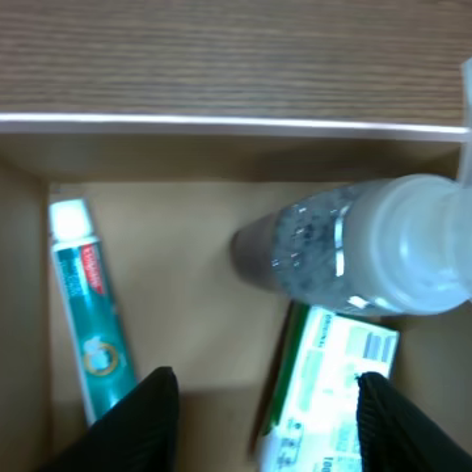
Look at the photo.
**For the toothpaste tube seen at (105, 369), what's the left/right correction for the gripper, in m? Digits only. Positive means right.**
-0.079

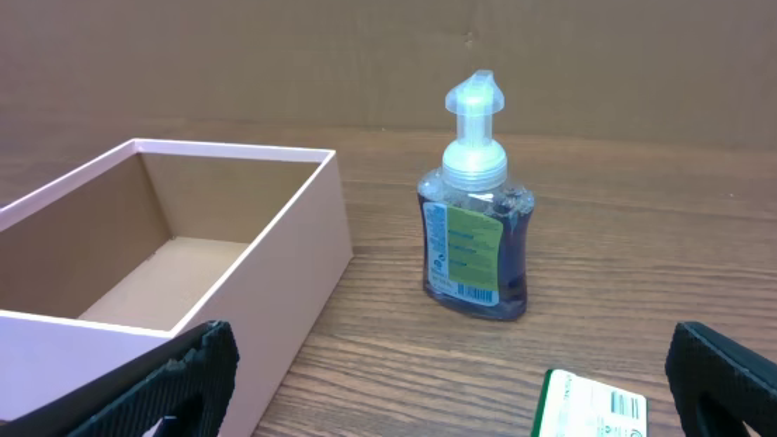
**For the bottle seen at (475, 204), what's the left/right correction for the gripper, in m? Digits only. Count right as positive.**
+0.018

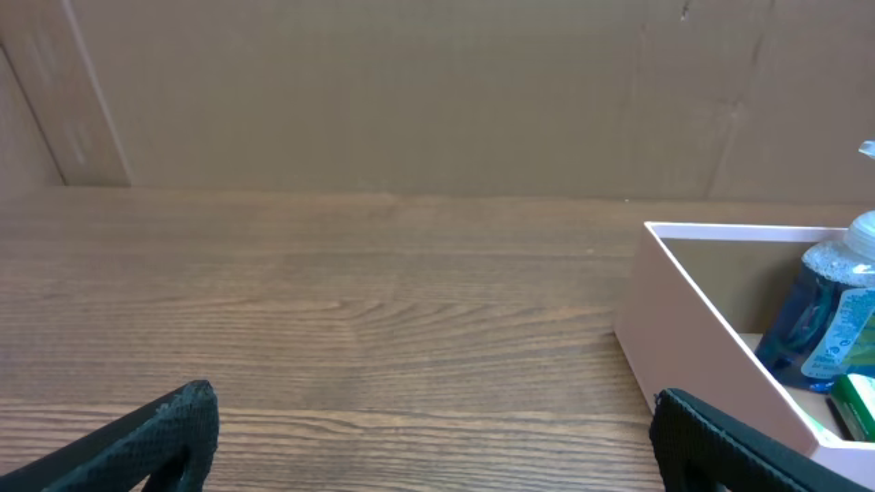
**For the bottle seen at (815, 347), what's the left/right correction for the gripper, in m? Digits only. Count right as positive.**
+0.255

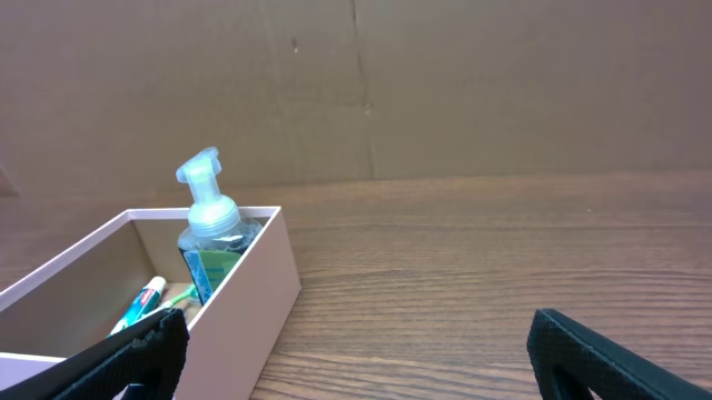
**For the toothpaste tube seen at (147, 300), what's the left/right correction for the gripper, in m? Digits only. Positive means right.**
-0.221

